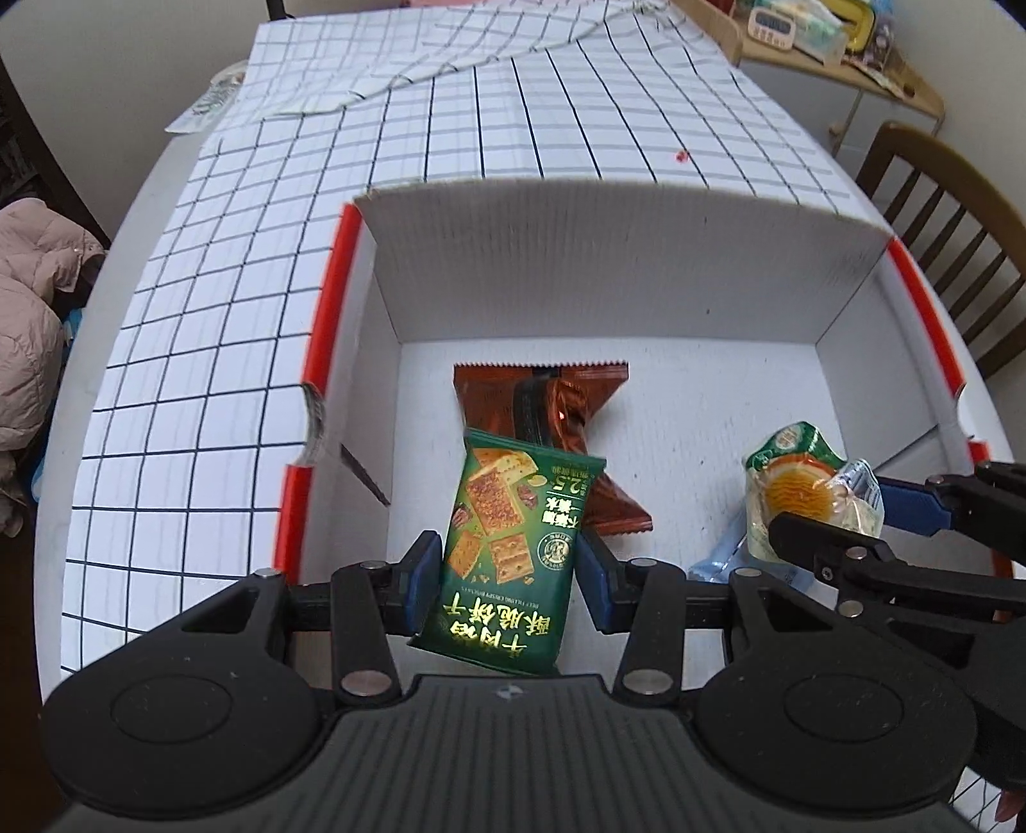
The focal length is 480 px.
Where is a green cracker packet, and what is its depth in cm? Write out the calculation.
Location: (504, 597)
Edge pixels: (446, 539), (572, 569)
Apparent size = √((572 - 446)² + (569 - 539)²) = 130 px
Actual size ≈ 4.1 cm
Depth = focal length · actual size / apparent size = 480 · 4.1 / 130 = 15.1 cm
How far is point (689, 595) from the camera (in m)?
0.092
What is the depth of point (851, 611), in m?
0.091
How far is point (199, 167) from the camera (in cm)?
38.4
